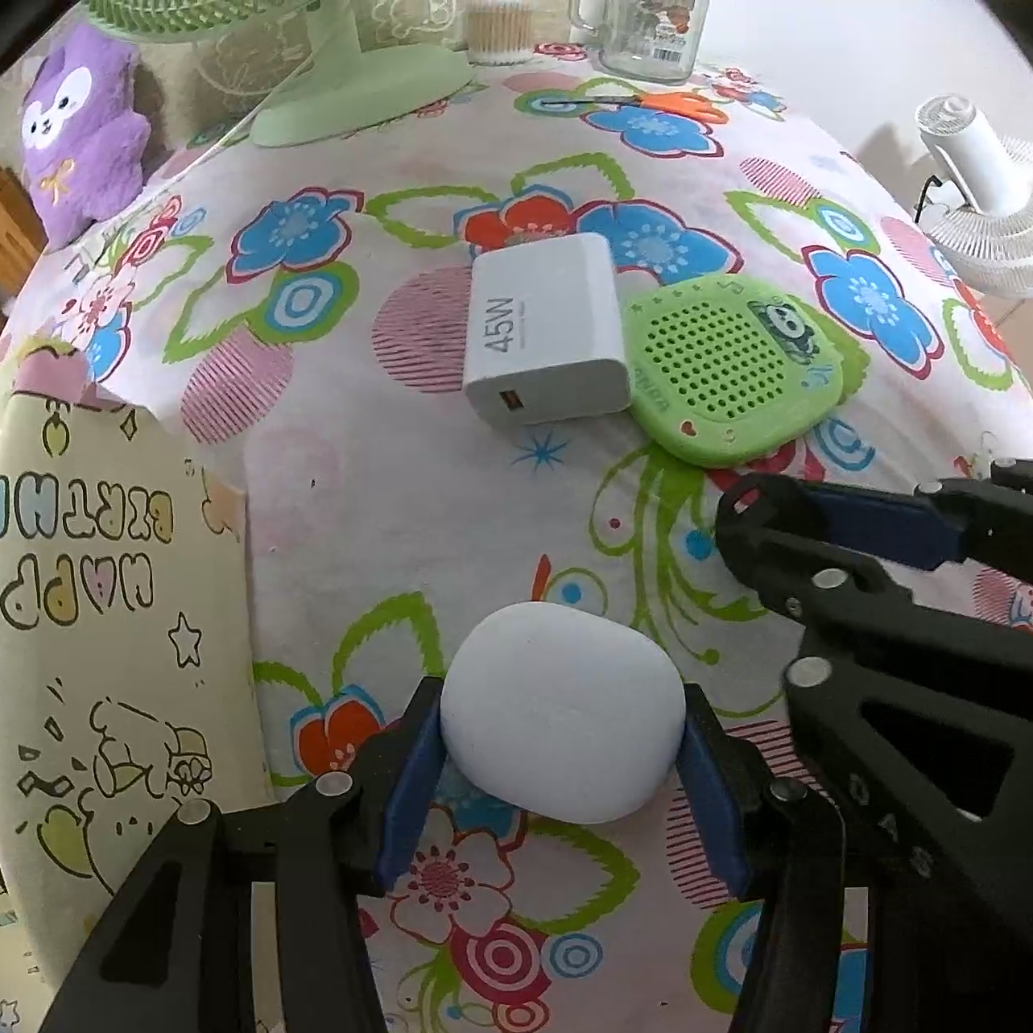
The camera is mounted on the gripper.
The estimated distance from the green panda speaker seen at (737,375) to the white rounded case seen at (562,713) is 12 centimeters.
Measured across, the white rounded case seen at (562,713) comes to 5 centimeters.
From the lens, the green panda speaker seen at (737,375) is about 15 centimeters away.
